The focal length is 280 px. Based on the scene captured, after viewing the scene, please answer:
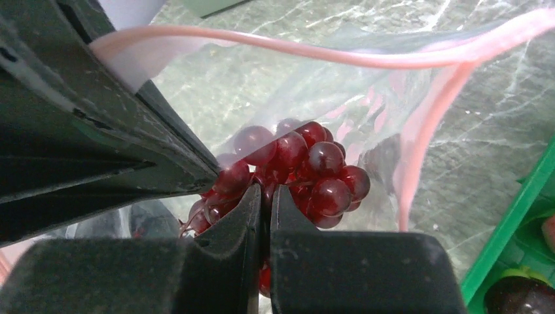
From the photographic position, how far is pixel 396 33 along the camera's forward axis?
0.397 m

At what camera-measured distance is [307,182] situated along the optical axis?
0.146 meters

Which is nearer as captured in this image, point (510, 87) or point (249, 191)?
point (249, 191)

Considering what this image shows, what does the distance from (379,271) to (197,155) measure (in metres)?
0.087

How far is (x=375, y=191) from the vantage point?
35.7cm

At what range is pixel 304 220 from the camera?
3.70 inches

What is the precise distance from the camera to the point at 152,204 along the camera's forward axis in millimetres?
452

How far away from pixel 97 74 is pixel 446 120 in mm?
378

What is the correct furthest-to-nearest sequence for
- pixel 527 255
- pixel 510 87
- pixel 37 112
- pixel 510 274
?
pixel 510 87, pixel 527 255, pixel 510 274, pixel 37 112

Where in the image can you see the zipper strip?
(340,56)

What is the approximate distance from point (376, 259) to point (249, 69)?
46.4 centimetres

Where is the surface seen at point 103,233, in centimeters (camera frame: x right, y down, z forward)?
(-24.4, 10.6, 38.4)

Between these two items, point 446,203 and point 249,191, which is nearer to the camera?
point 249,191

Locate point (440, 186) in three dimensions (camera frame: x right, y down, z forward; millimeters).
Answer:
(188, 36, 335)

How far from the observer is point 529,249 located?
291mm

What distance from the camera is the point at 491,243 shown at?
0.835ft

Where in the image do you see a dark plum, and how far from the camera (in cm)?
(518, 295), 24.6 cm

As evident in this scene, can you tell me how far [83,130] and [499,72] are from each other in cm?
42.7

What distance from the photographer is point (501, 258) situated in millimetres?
294
